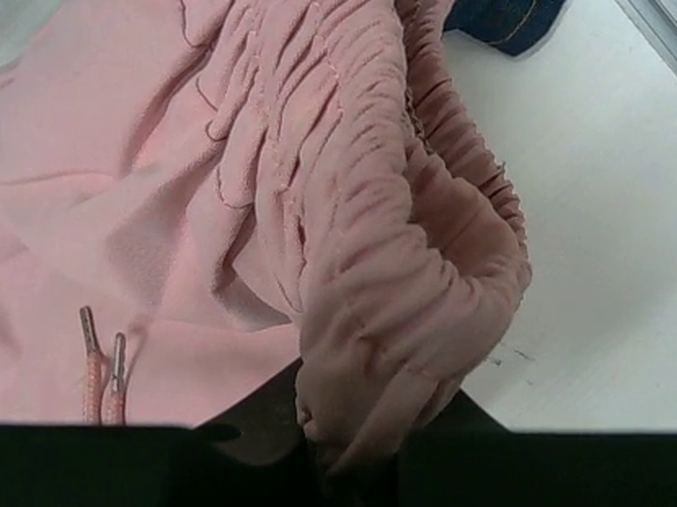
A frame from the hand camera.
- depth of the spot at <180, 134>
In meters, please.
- Its depth is about 0.206 meters.
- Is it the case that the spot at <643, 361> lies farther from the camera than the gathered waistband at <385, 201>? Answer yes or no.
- yes
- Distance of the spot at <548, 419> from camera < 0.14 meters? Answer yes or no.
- no
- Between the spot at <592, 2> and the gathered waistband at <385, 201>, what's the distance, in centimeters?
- Looks like 20.9 centimeters.
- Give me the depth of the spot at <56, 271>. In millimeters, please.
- Depth: 230 millimeters.
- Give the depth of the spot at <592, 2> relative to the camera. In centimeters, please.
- I'd say 25.0 centimeters.
